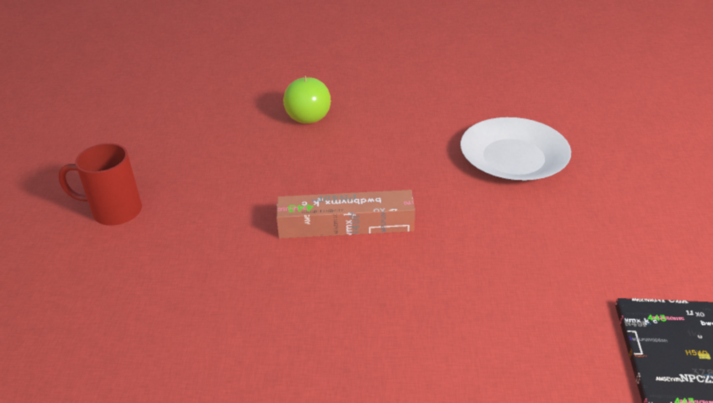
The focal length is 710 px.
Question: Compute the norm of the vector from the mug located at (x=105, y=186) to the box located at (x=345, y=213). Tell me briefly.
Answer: Around 338mm, point to point.

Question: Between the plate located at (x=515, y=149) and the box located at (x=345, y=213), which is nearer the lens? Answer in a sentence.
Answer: The closer one is the box.

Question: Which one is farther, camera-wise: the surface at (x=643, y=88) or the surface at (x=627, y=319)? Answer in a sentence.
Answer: The surface at (x=643, y=88) is the more distant one.

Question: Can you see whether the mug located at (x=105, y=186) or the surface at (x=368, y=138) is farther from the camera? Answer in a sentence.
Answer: The surface at (x=368, y=138), it's more distant.

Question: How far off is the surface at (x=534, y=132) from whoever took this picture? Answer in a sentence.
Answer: The camera is 1172mm from the surface at (x=534, y=132).

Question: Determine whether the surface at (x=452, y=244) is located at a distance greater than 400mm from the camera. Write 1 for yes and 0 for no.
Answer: 1

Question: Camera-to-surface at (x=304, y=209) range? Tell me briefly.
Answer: About 987mm from the camera.

